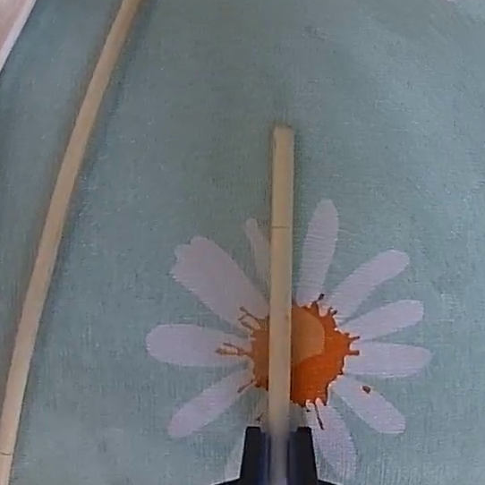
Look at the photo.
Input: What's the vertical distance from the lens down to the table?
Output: The camera is at 129 millimeters.
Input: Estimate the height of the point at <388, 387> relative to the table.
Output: Its height is 0 millimeters.
